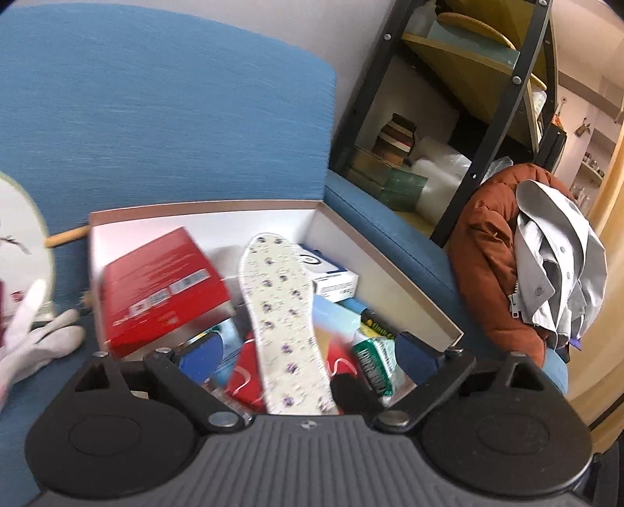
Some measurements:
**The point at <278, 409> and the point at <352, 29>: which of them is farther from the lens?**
The point at <352, 29>.

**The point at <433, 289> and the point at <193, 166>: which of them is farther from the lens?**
The point at <433, 289>.

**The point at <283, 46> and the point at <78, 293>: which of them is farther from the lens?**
The point at <283, 46>.

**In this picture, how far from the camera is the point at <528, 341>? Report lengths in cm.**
~25.2 cm.

